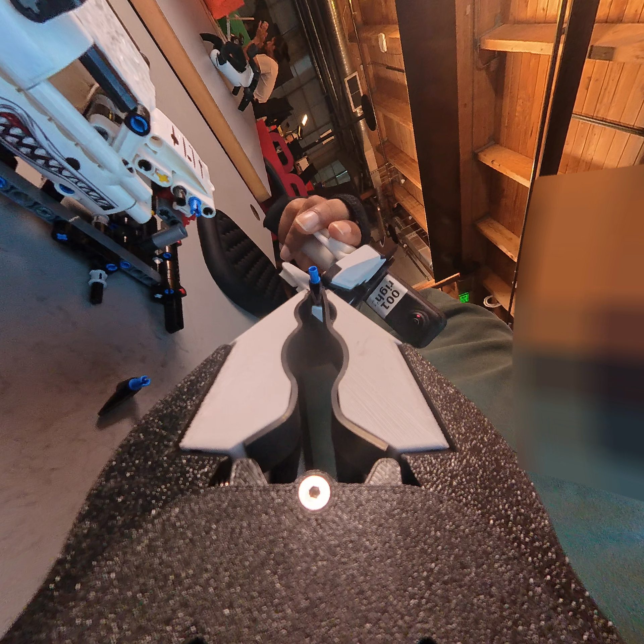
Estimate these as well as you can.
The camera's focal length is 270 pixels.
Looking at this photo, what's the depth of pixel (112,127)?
10 centimetres.
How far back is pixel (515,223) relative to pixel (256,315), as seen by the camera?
371 centimetres.
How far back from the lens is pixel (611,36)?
203 centimetres.
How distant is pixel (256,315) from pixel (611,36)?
354 centimetres.
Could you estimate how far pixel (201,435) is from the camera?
7 centimetres.
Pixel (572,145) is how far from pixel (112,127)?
421 centimetres.
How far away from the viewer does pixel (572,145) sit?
282 centimetres.
